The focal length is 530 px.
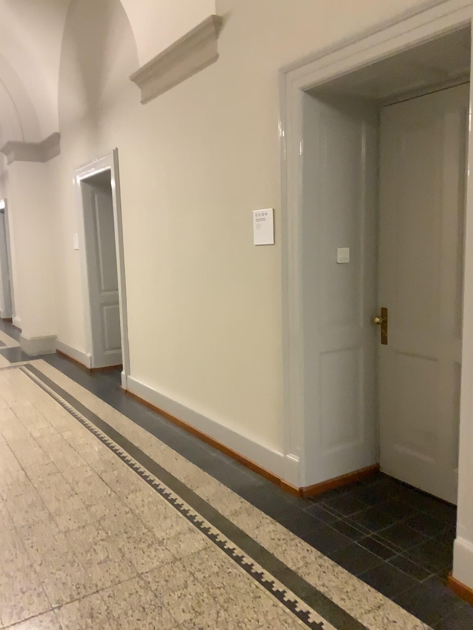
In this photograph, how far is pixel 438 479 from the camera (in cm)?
308

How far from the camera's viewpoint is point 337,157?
10.2 feet

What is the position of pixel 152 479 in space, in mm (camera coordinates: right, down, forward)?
(-544, 1130, 3451)

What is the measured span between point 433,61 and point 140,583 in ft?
9.14

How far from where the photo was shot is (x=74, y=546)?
271 cm

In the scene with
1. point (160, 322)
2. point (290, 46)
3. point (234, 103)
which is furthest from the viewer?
point (160, 322)

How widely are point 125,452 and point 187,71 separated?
291 cm

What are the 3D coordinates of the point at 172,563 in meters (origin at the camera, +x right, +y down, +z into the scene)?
(-0.31, 1.24, 2.55)

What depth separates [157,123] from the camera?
14.8 ft

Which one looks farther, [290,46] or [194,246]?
[194,246]

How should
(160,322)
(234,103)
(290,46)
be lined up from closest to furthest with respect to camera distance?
1. (290,46)
2. (234,103)
3. (160,322)

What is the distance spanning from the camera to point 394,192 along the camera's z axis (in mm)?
3170

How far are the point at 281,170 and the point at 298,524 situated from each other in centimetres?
199

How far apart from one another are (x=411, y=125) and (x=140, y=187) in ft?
8.77

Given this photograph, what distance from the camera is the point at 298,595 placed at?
7.51 feet

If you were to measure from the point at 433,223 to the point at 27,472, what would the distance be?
310cm

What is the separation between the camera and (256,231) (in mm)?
3367

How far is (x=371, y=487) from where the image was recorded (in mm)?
3262

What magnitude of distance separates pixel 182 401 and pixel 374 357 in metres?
1.81

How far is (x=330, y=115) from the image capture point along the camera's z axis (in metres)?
3.02

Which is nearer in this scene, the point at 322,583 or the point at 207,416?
the point at 322,583

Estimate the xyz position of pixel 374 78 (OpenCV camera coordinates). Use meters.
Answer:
(0.72, -1.19, 2.72)

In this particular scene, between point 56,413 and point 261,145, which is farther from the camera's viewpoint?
point 56,413
